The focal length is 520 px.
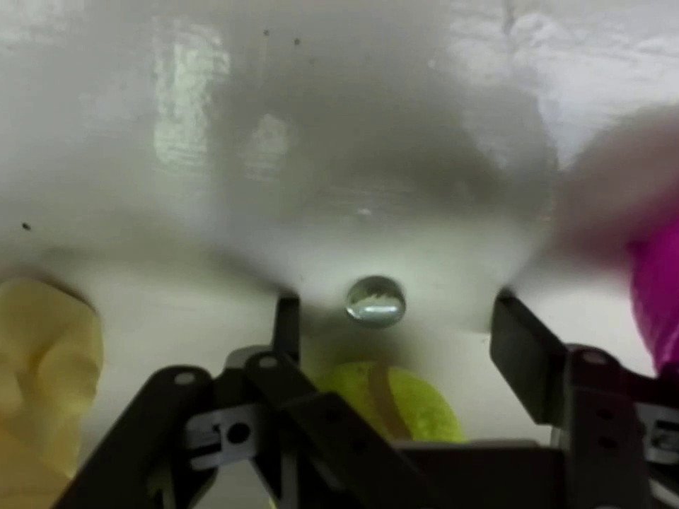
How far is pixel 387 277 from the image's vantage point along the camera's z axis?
0.524ft

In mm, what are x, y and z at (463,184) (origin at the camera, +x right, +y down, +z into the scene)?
(33, -19, 140)

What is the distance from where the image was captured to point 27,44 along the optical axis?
0.360 ft

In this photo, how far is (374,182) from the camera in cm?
13.8

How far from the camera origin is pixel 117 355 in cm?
17.6

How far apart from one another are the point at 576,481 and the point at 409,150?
8.3cm

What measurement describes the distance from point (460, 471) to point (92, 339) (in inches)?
4.26

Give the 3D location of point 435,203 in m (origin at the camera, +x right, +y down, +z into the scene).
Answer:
(0.026, -0.014, 0.144)

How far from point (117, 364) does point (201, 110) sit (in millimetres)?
103

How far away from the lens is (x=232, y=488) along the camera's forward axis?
0.776ft

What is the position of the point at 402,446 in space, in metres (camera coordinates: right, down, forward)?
(0.012, 0.036, 0.098)

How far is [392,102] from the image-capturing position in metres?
0.124

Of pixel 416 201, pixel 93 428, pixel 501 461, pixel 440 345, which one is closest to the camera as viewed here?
pixel 501 461

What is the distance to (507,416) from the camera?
0.210 metres

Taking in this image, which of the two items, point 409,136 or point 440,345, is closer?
point 409,136

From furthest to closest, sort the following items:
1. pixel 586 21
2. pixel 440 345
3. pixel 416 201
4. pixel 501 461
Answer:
pixel 440 345, pixel 416 201, pixel 586 21, pixel 501 461

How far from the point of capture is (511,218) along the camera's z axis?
149mm

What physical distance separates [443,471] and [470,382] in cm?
11.0

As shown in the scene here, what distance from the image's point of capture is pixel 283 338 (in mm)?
135

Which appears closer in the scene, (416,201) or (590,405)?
(590,405)

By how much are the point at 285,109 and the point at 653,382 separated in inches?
4.19

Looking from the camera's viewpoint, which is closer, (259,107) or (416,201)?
(259,107)
